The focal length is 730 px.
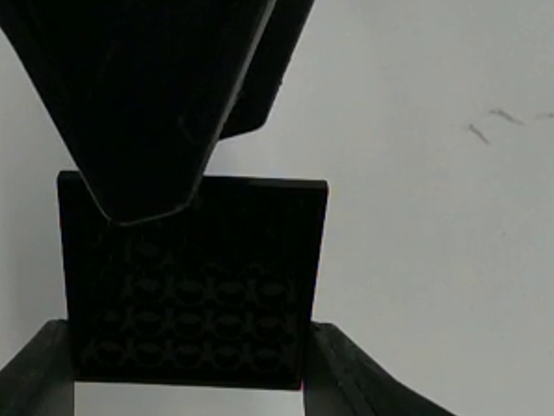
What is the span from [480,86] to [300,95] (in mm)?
89

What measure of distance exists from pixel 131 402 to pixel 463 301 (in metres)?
0.157

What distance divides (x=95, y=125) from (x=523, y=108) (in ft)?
1.026

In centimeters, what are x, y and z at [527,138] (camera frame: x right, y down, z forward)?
(11.9, -3.3, 36.6)

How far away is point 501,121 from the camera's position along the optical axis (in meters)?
0.366

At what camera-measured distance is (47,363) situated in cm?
11.4

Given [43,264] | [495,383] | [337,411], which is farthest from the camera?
[495,383]

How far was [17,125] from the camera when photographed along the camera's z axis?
1.071ft

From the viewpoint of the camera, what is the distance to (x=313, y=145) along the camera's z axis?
347 mm

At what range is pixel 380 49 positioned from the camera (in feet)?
1.192

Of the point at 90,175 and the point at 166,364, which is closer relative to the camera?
the point at 90,175

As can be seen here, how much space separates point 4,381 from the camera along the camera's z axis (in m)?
0.104

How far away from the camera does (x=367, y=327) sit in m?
0.333

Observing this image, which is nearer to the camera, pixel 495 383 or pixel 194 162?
pixel 194 162

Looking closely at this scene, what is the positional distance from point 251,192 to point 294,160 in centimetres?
21.4

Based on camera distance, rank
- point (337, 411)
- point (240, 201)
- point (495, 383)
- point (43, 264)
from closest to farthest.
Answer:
point (337, 411) < point (240, 201) < point (43, 264) < point (495, 383)

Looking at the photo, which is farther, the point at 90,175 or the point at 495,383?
the point at 495,383

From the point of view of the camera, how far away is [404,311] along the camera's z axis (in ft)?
1.107

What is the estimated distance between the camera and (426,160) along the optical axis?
355 millimetres

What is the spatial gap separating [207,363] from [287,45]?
0.065 m

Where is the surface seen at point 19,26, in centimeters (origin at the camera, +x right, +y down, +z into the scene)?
(-3.1, -2.2, 8.6)

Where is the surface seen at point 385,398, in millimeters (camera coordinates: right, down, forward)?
(15, 26, 101)

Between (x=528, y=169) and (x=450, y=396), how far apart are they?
115 millimetres
